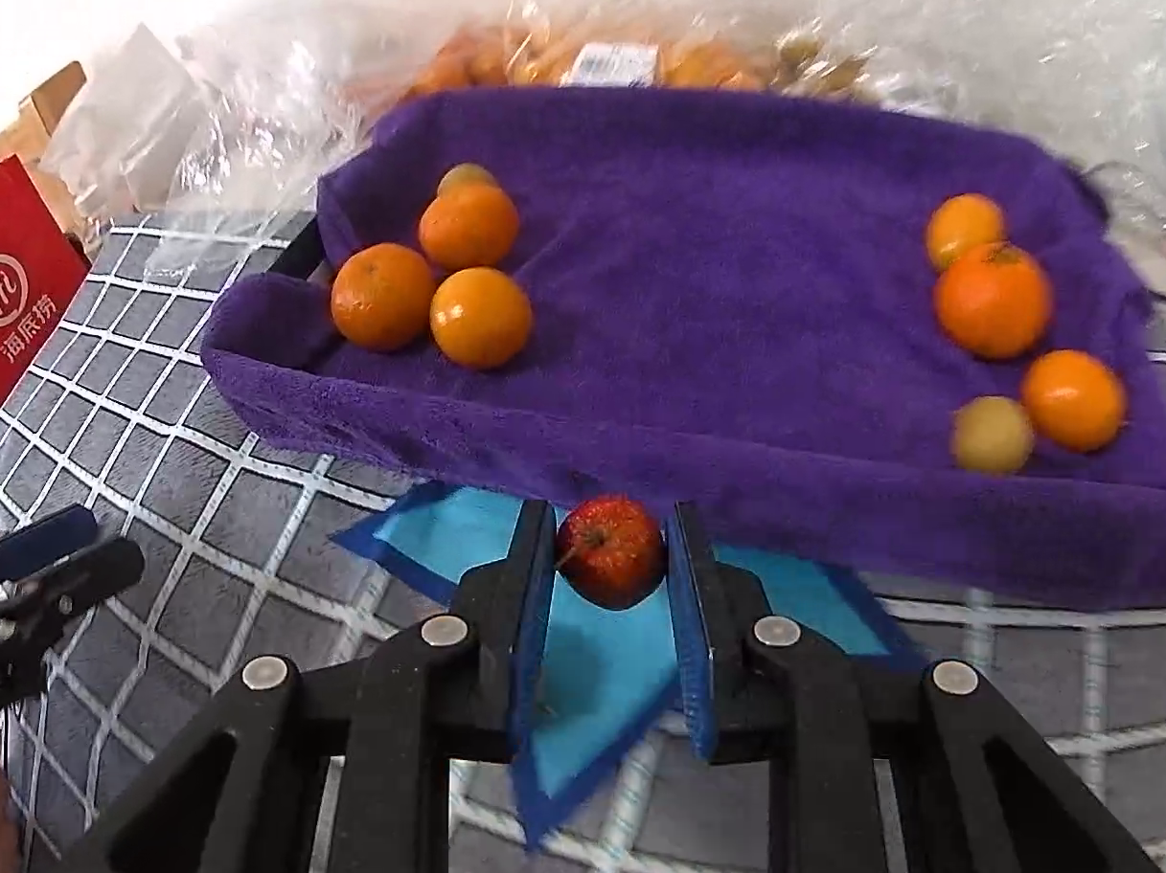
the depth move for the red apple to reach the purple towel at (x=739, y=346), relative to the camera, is farther
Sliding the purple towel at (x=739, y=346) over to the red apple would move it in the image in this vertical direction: down.
